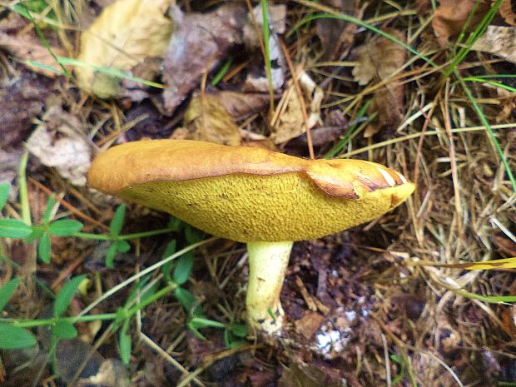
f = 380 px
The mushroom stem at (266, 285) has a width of 1.1 centimetres.
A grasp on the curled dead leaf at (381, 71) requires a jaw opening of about 1.6 centimetres.
